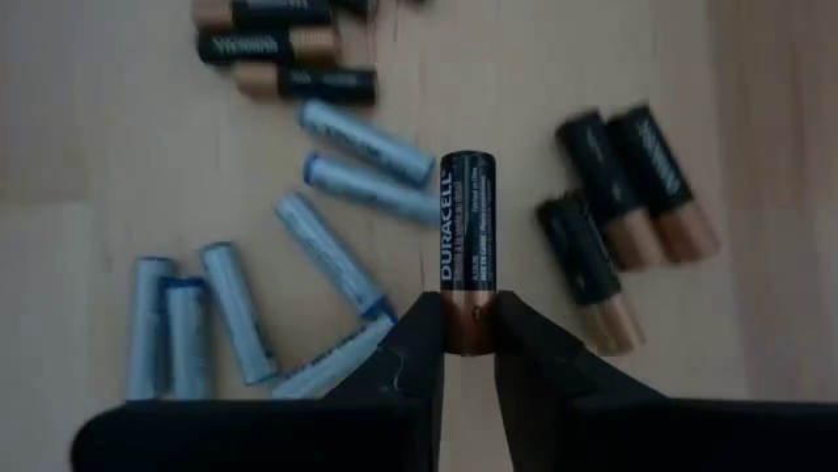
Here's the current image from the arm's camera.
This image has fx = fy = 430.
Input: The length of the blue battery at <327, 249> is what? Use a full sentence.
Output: A ruler laid along the blue battery at <327, 249> would read about 4.5 centimeters.
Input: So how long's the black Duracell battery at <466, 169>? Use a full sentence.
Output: Physically, the black Duracell battery at <466, 169> is about 4.7 centimeters in length.
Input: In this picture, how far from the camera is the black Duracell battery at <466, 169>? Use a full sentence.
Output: The estimated depth of the black Duracell battery at <466, 169> from the camera is 10.0 centimeters.
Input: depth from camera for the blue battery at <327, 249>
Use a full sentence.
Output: The camera sees the blue battery at <327, 249> at a depth of 12.7 centimeters.
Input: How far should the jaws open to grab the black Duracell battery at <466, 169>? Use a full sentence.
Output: Edge to edge, the black Duracell battery at <466, 169> spans 1.3 centimeters.
